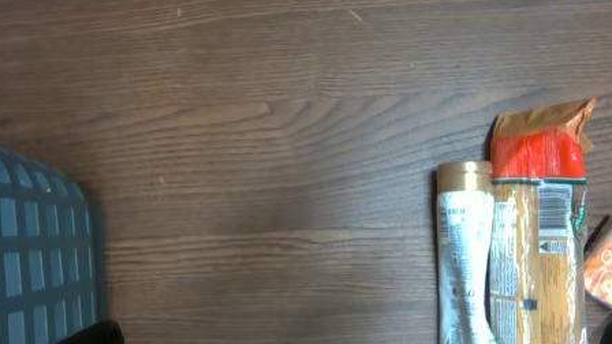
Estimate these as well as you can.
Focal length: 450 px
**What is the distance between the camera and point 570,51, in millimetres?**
Somewhere near 407mm.

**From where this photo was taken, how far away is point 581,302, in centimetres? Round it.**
Estimated at 33cm.

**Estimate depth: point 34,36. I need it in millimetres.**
Roughly 470mm from the viewpoint.

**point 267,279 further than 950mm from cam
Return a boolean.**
False

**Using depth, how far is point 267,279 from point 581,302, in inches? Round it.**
11in or so.

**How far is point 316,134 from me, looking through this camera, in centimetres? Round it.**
42cm.

